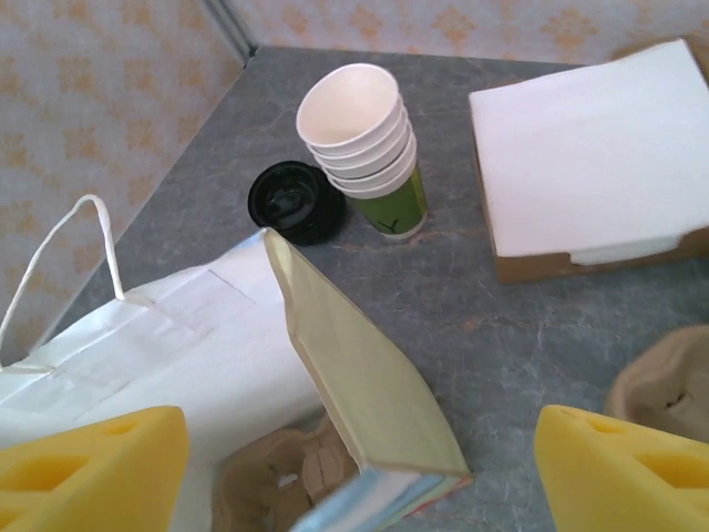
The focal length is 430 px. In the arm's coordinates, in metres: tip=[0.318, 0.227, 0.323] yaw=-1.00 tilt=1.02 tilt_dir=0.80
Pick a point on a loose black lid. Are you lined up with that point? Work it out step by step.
Loose black lid: at (294, 202)
Where the gripper would land if lowered straight down: (497, 489)
Error right in the image ~ -0.177 m
Error up in the image ~ 0.295 m
Image right, in the arm's axes = (cos(yaw), sin(yaw)) = (cos(-1.00), sin(-1.00)) = (0.540, -0.841)
Image up, in the arm's axes = (-sin(yaw), cos(yaw)) = (0.841, 0.540)
Move = error right * image right + error up * image up = -0.177 * (0.540, -0.841) + 0.295 * (0.841, 0.540) = (0.153, 0.308) m
Goal = tip + move = (0.318, 0.227) + (0.153, 0.308) = (0.471, 0.535) m
Distance to move = sqrt(0.153**2 + 0.308**2) = 0.344 m
Lined up (within 0.02 m)? 0.344 >= 0.02, so no
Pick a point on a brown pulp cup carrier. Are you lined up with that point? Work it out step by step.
Brown pulp cup carrier: at (277, 482)
Where the gripper would land if lowered straight down: (497, 489)
Error right in the image ~ -0.195 m
Error up in the image ~ 0.007 m
Image right, in the arm's axes = (cos(yaw), sin(yaw)) = (cos(-1.00), sin(-1.00)) = (0.540, -0.841)
Image up, in the arm's axes = (-sin(yaw), cos(yaw)) = (0.841, 0.540)
Move = error right * image right + error up * image up = -0.195 * (0.540, -0.841) + 0.007 * (0.841, 0.540) = (-0.099, 0.168) m
Goal = tip + move = (0.318, 0.227) + (-0.099, 0.168) = (0.219, 0.395) m
Distance to move = sqrt((-0.099)**2 + 0.168**2) = 0.195 m
Lined up (within 0.02 m)? 0.195 >= 0.02, so no
